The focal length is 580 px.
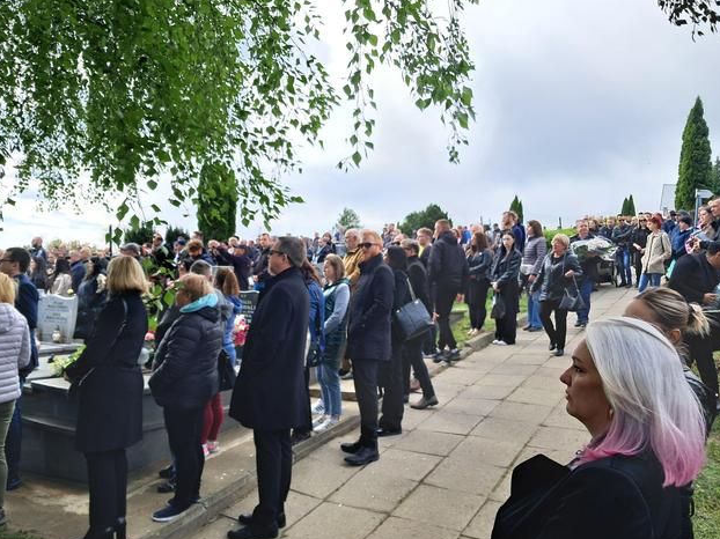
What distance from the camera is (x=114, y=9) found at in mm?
3929

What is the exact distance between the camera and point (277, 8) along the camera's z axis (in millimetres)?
5077

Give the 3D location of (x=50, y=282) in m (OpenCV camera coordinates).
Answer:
(-7.93, 0.34, 14.89)

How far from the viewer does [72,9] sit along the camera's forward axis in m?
4.20

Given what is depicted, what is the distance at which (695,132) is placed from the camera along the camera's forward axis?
1549 inches

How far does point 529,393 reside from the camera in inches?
284

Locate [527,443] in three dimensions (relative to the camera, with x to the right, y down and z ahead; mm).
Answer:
(1599, 1665, 5565)

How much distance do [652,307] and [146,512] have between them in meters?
3.78

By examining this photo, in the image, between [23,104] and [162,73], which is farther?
[23,104]

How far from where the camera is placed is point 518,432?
5.89 m

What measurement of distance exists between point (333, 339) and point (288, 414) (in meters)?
1.97

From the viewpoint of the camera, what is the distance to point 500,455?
532cm

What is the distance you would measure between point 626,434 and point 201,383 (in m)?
3.33

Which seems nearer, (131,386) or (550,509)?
(550,509)

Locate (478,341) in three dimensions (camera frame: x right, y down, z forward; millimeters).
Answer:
(2023, 1234, 9919)

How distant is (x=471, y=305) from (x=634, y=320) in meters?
9.03

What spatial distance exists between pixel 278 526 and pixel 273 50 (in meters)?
3.90

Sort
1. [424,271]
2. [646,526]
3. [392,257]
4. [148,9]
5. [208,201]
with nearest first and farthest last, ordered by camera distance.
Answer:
[646,526] → [148,9] → [208,201] → [392,257] → [424,271]

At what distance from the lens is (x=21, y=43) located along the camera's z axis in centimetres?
482

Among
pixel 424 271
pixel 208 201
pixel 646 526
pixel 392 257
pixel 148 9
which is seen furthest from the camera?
pixel 424 271

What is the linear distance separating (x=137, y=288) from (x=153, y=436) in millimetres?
2063

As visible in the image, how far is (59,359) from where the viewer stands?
6047mm

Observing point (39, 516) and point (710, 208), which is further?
point (710, 208)
